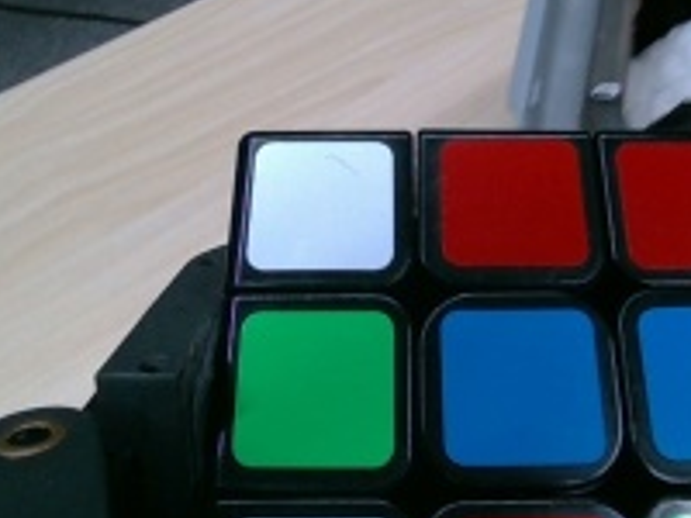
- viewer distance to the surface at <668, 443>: 0.07 meters
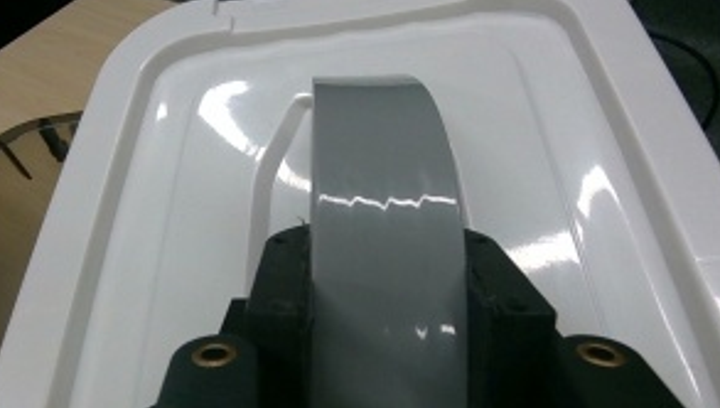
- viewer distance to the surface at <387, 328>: 0.09 meters
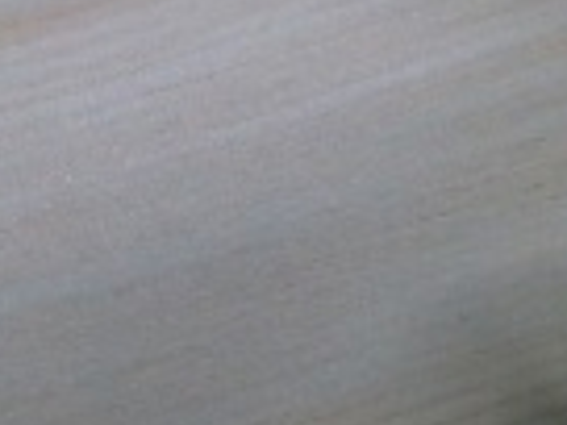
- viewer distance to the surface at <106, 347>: 0.10 meters
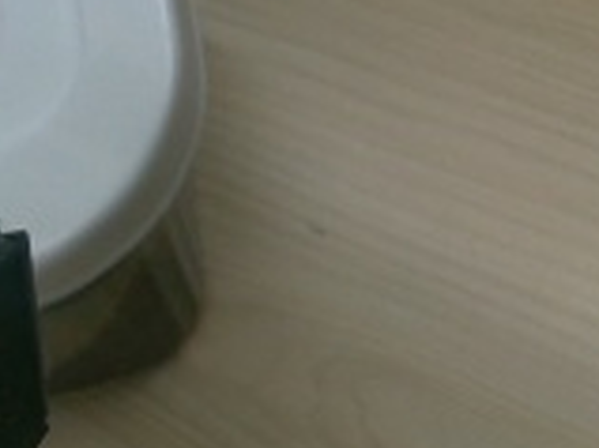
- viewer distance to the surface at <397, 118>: 0.30 meters
